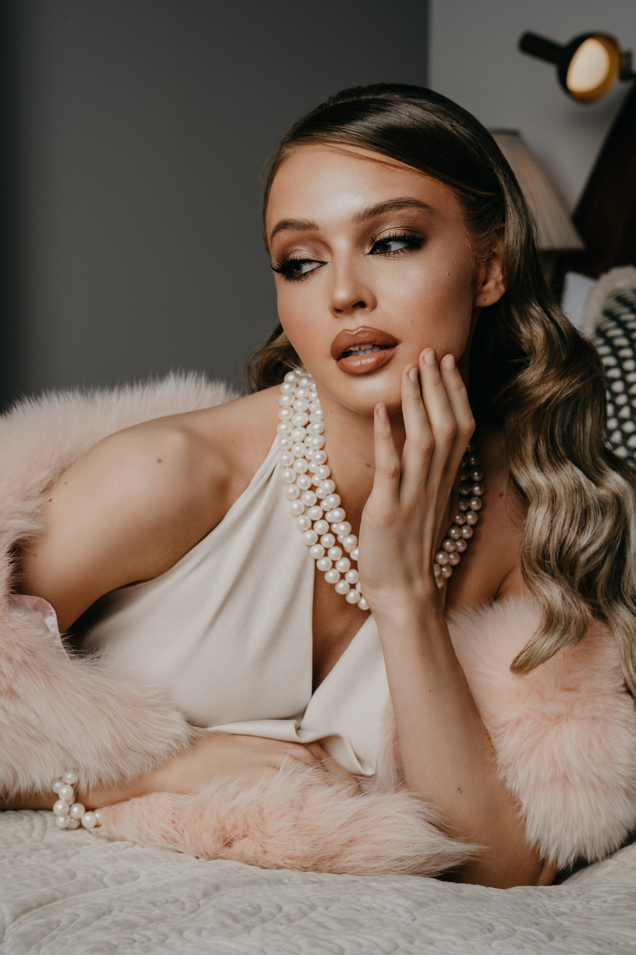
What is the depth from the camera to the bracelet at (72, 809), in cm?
122.0
